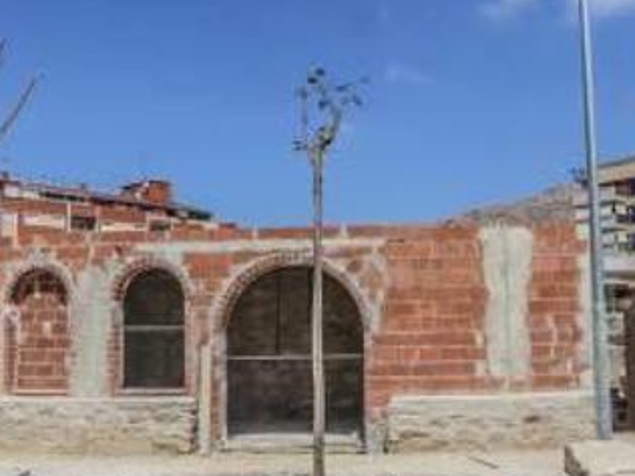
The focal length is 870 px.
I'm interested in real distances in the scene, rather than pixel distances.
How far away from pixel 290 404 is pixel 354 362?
61.3 inches

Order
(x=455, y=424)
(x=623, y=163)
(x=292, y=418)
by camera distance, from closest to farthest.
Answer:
(x=455, y=424), (x=292, y=418), (x=623, y=163)

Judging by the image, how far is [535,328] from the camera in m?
11.5

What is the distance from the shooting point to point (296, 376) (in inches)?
677

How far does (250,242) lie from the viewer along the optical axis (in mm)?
12534

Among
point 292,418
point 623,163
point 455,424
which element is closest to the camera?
point 455,424

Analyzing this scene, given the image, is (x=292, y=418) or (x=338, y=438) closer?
(x=338, y=438)

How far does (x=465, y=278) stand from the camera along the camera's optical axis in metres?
11.7

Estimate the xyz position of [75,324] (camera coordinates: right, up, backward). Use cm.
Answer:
(-344, -127, -1282)

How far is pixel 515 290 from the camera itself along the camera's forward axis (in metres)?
11.6

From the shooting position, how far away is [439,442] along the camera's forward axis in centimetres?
1114

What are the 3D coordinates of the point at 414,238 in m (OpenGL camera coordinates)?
(1.35, -0.02, -11.97)

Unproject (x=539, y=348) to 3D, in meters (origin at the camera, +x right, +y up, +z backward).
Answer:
(2.99, -1.49, -11.44)

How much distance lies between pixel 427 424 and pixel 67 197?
198 feet

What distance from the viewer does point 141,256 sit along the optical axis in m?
12.8

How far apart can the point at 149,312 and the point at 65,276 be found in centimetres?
435

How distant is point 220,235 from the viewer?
1263cm

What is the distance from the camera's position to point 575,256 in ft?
38.2

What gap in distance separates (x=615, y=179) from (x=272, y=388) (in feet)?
178

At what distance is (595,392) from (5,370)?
8.34 meters

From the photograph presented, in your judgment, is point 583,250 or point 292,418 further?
point 292,418

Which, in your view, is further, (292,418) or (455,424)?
(292,418)

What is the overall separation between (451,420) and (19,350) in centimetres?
640
